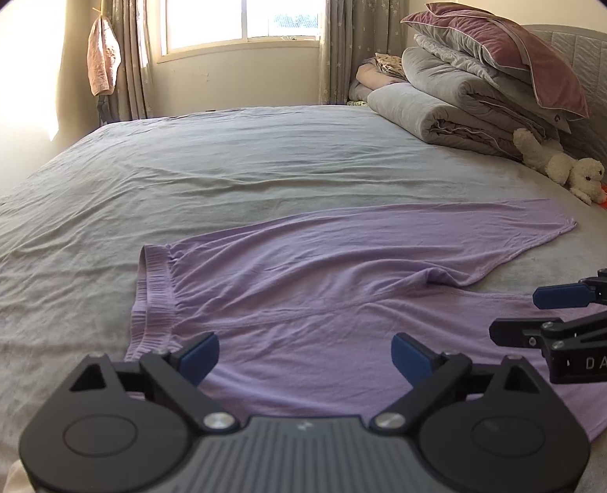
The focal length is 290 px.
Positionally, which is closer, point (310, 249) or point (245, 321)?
point (245, 321)

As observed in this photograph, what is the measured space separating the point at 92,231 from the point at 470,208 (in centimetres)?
56.8

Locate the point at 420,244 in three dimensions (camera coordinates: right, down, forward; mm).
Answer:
(132, -4, 314)

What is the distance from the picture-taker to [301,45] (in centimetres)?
203.0

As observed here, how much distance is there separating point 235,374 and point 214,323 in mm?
52

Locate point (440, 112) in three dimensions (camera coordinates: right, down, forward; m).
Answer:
(0.380, -0.383, 0.698)

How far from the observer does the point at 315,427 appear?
57 millimetres

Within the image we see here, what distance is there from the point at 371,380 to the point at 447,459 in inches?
5.39

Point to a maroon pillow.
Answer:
(503, 42)

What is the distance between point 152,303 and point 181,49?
2.595 m

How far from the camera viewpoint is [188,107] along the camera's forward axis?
84.64 inches

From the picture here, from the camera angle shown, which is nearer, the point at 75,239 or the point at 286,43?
the point at 75,239

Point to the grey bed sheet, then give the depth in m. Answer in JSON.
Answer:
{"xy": [228, 163], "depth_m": 0.551}

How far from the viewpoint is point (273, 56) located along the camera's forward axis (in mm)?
2049

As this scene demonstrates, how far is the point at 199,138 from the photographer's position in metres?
0.771

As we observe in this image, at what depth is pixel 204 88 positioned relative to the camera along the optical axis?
2.096m

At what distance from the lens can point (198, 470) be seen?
0.042m

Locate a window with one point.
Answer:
[244,18]

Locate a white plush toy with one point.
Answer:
(558, 163)

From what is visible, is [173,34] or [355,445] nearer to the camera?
[355,445]

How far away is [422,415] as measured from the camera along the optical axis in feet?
0.195
